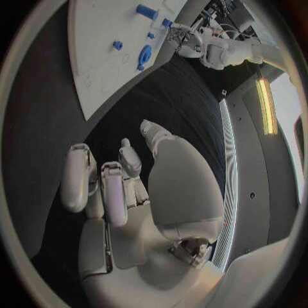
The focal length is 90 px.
Distance of the gear located at [145, 56] from camera < 0.37 metres? (Y/N) -> Y
Estimate the distance from the camera to the spot at [113, 65]. Use meters. -> 0.152 metres
Tell me the distance from the viewpoint to the spot at [89, 121]. Use meters. -> 0.217 metres
Please report the distance between the lens and the spot at [104, 90]. Use meters. -> 0.187 metres
